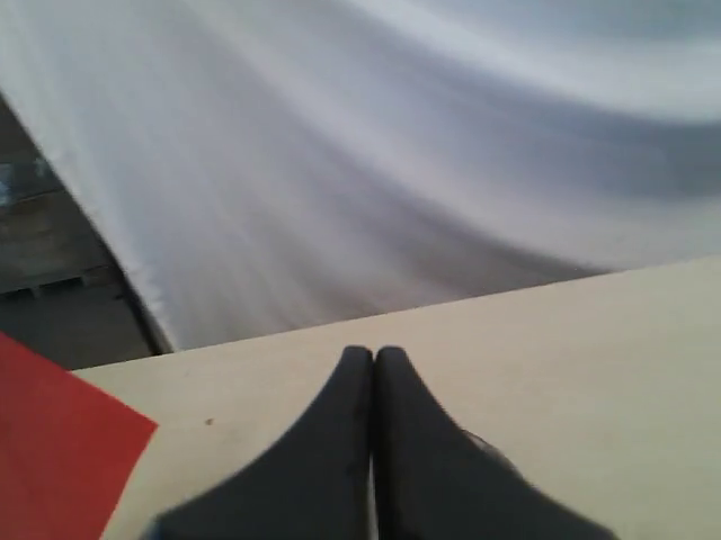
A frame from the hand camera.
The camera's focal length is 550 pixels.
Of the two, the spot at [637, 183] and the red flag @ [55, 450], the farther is the spot at [637, 183].
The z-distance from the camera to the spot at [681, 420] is 42.4 centimeters.
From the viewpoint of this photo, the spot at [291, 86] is 108.7 centimeters away.
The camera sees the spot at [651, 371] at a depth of 48.5 centimeters.
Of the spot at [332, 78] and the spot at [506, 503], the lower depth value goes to the spot at [506, 503].
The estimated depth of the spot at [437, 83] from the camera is 103.6 centimeters.
